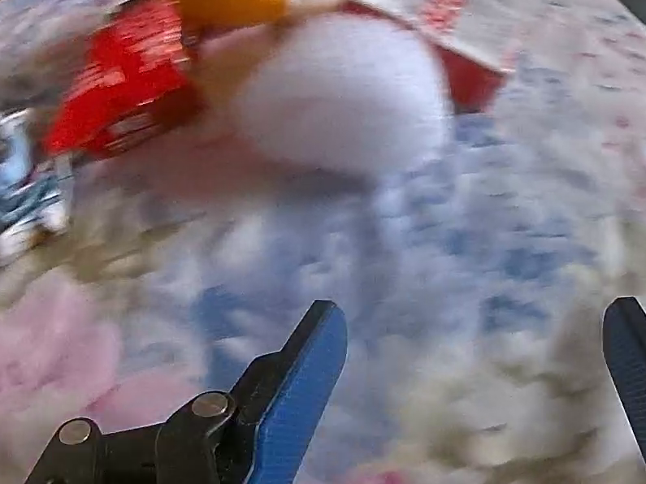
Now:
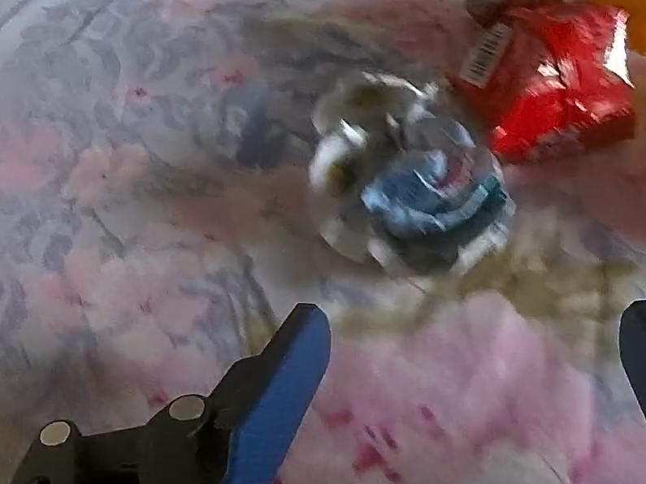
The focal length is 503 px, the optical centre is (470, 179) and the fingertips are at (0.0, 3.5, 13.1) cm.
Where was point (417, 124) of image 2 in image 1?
[6, 143]
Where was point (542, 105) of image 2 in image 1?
[89, 101]
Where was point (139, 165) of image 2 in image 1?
out of view
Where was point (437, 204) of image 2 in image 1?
[5, 204]
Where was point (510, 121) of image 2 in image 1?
[68, 122]
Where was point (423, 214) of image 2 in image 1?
out of view
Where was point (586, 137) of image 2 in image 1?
[159, 118]
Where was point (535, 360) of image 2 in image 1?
[79, 319]
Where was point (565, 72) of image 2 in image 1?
[110, 67]
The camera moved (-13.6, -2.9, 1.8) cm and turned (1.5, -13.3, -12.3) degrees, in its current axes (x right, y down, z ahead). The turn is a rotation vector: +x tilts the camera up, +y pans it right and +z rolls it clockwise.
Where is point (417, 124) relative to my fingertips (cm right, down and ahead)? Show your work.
Match in image 1: (6, 143)
Lens distortion: too large to triangulate
Depth: about 16.4 cm
Right of the camera = (x - centre x) * depth / focal length = (417 - 470) * 16.4 / 503 = -1.7 cm
Down from the camera = (y - centre y) * depth / focal length = (124 - 179) * 16.4 / 503 = -1.8 cm
Offset = (right, down, depth) - fingertips = (-1.7, -1.8, 16.4) - (0.0, 3.5, 13.1) = (-1.7, -5.3, 3.3) cm
Between the fingers? no
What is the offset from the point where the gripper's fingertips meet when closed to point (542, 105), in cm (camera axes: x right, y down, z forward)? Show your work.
Match in image 1: (89, 101)
Lens distortion: too large to triangulate
Depth: about 18.1 cm
Right of the camera = (x - centre x) * depth / focal length = (542 - 470) * 18.1 / 503 = 2.6 cm
Down from the camera = (y - centre y) * depth / focal length = (105 - 179) * 18.1 / 503 = -2.7 cm
Offset = (right, down, depth) - fingertips = (2.6, -2.7, 18.1) - (0.0, 3.5, 13.1) = (2.6, -6.2, 5.0) cm
Between the fingers? no
